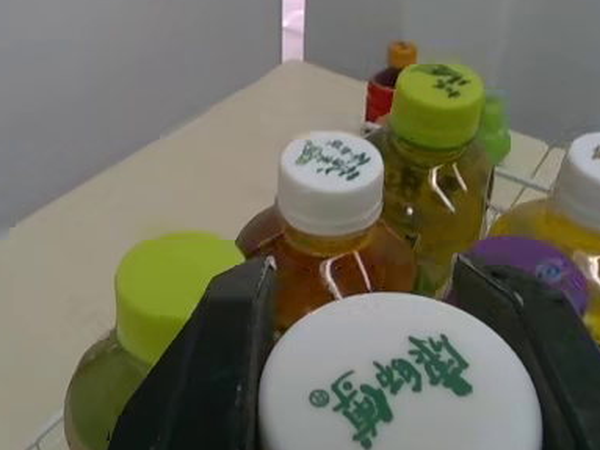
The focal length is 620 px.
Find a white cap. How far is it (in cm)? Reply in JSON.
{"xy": [398, 410], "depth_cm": 6.6}
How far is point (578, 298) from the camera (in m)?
0.15
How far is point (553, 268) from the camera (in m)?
0.15
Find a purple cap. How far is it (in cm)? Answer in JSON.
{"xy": [527, 254], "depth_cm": 15.6}
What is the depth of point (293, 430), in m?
0.07
